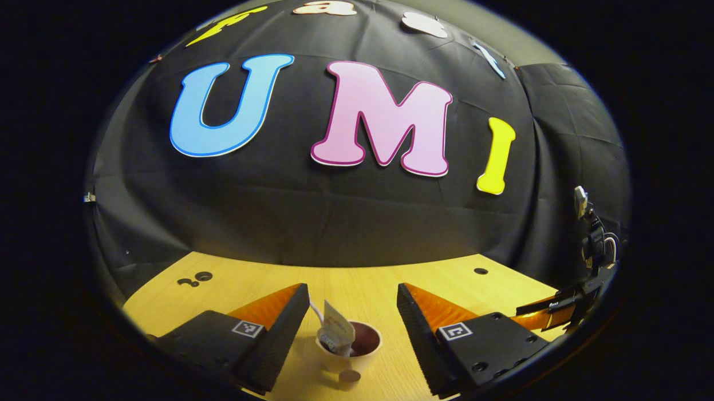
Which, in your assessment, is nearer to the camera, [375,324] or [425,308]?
[425,308]

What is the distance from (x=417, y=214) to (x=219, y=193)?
51.5 centimetres

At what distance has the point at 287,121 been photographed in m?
0.345

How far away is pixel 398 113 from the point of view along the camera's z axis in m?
0.389

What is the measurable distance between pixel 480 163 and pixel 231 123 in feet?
2.275

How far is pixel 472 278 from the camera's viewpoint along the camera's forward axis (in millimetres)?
432

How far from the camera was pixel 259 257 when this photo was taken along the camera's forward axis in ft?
1.420

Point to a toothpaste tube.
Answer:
[336,329]

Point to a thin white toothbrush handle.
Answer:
(315, 310)

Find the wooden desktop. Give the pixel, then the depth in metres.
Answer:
(358, 281), 0.423 metres

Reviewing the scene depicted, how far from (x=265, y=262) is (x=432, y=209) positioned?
1.651 feet

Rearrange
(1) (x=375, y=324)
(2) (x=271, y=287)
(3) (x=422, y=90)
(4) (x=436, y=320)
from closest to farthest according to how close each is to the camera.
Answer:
(4) (x=436, y=320)
(1) (x=375, y=324)
(2) (x=271, y=287)
(3) (x=422, y=90)

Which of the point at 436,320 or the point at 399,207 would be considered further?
the point at 399,207

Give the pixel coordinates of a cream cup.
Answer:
(348, 349)

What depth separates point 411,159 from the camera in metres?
0.427

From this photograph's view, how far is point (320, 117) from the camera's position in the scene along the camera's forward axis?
0.358 m

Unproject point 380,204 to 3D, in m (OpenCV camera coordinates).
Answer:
(0.058, 0.011, 0.446)

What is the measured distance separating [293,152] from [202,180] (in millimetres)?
248

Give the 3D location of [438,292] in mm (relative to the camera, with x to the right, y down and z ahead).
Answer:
(207, 261, 377)

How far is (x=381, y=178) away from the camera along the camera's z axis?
427 millimetres

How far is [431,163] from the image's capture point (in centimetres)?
44.1
